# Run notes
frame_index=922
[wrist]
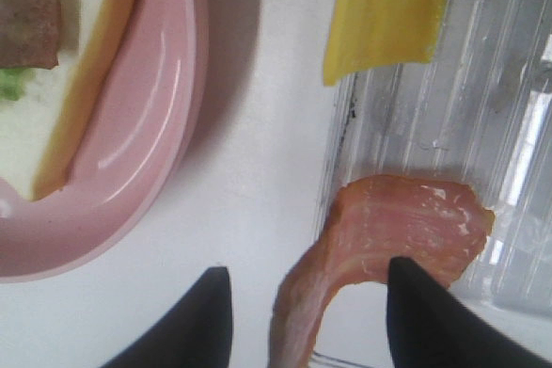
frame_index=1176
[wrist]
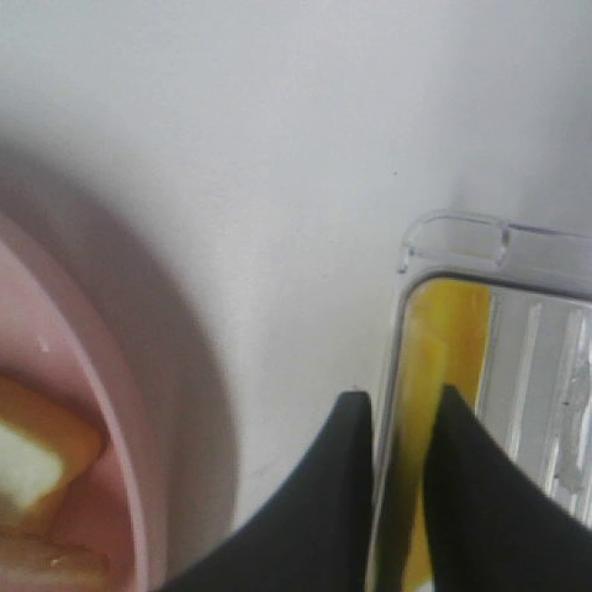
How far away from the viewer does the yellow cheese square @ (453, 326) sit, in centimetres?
About 17.3 centimetres.
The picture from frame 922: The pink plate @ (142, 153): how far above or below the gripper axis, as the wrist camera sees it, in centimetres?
Up: 1.2 centimetres.
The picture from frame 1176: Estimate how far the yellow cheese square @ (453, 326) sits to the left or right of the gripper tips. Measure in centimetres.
Right: 1.9 centimetres.
